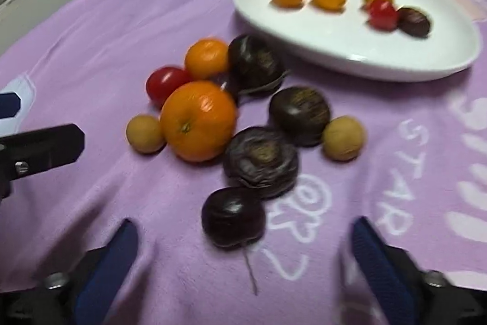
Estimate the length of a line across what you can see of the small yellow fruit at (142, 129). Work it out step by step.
Actual span: about 2.5 cm
Edge pixels: (138, 114), (150, 153)
Span in the image = sqrt((150 - 138)^2 + (153 - 114)^2) = 41 px
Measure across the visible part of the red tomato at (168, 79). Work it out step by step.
Actual span: about 3.0 cm
Edge pixels: (149, 96), (181, 68)
Span in the image = sqrt((181 - 149)^2 + (96 - 68)^2) = 43 px
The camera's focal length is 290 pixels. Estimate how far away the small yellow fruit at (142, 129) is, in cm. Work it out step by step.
Distance from the camera = focal length * actual span / span in the image = 290 * 2.5 / 41 = 17.7 cm
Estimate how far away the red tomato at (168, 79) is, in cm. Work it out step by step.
Distance from the camera = focal length * actual span / span in the image = 290 * 3.0 / 43 = 20.2 cm
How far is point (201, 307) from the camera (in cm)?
11.8
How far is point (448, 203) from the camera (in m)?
0.136
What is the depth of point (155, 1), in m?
0.331
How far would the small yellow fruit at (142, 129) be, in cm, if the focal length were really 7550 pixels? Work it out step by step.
Distance from the camera = focal length * actual span / span in the image = 7550 * 2.5 / 41 = 460.4 cm
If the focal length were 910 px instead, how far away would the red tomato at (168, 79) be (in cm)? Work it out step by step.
Distance from the camera = focal length * actual span / span in the image = 910 * 3.0 / 43 = 63.5 cm
